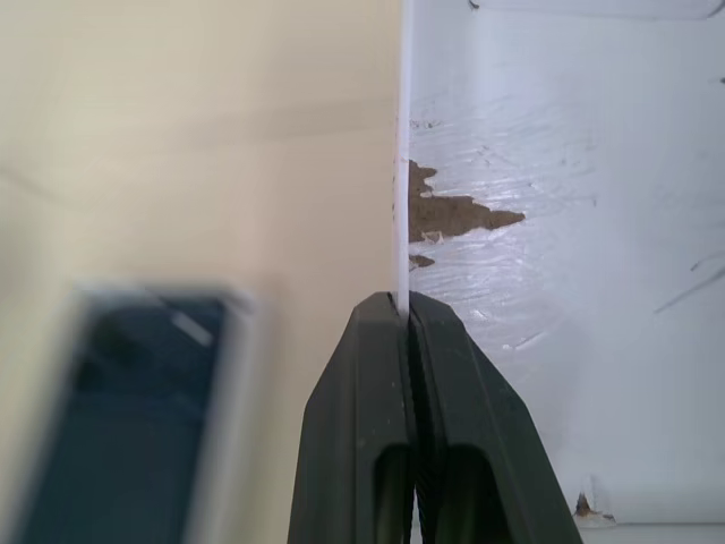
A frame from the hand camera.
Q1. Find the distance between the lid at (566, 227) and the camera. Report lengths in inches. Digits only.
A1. 5.1

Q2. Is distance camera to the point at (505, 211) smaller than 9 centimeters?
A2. no

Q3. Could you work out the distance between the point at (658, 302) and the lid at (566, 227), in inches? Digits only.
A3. 1.3

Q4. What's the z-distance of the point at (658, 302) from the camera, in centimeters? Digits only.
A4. 12.5

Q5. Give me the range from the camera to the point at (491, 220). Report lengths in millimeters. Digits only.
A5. 129

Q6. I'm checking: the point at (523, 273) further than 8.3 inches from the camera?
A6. no

